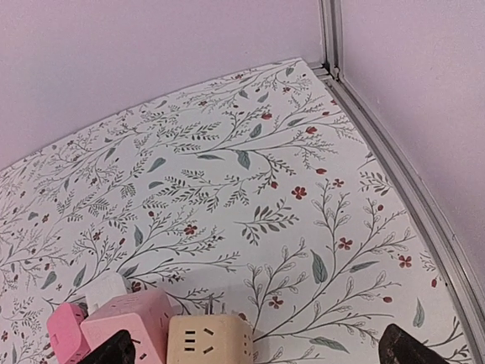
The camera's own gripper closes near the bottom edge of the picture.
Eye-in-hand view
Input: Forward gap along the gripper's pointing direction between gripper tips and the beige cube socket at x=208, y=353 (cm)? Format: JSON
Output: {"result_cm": 5.5}
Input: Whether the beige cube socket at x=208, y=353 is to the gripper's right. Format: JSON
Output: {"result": false}
